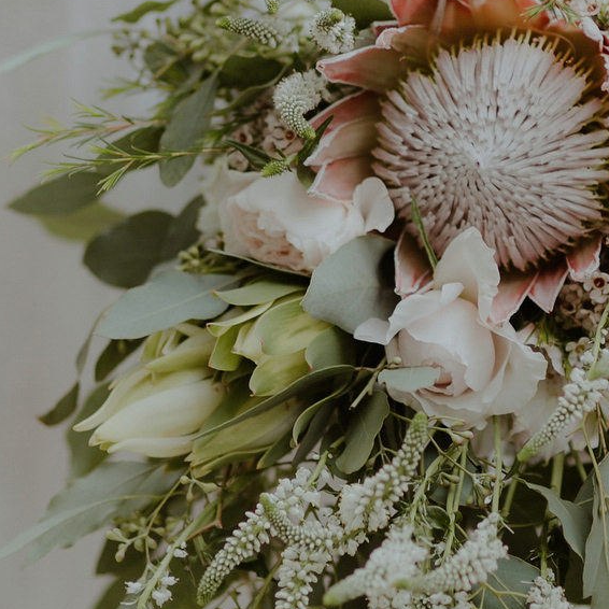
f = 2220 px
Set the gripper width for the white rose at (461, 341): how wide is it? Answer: 62 millimetres
